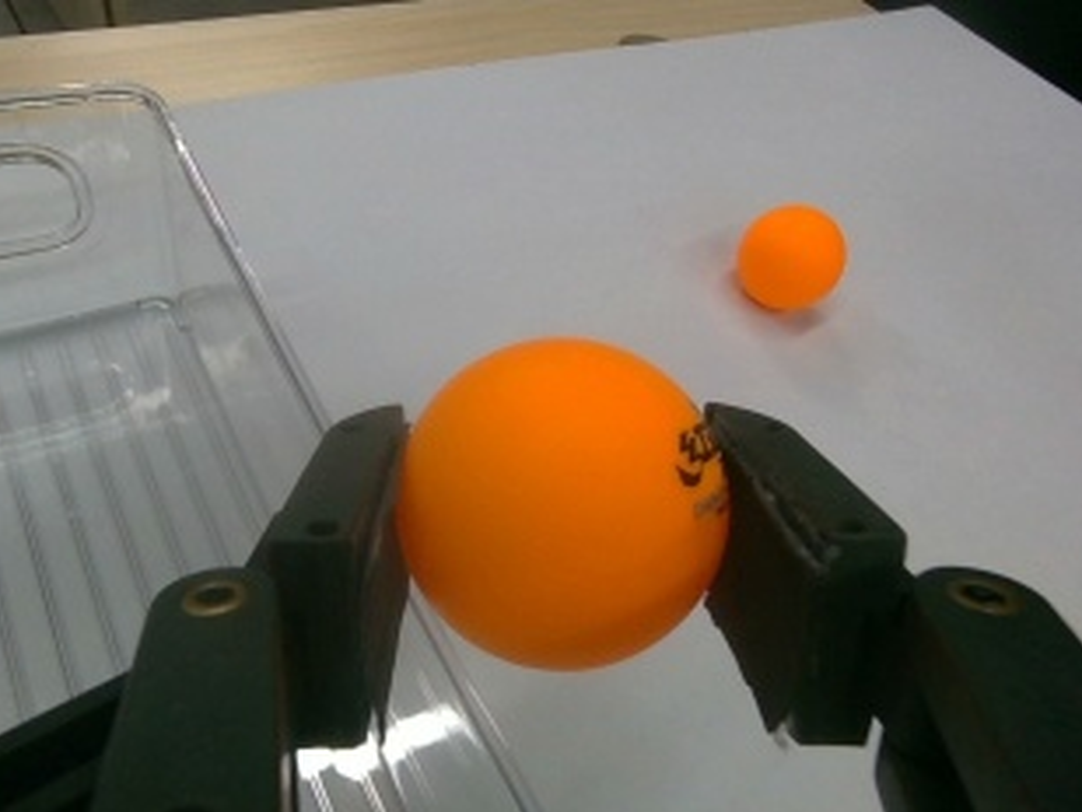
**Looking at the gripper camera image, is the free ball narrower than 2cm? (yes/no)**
no

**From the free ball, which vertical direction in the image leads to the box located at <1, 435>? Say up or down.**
down

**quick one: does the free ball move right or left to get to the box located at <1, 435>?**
left

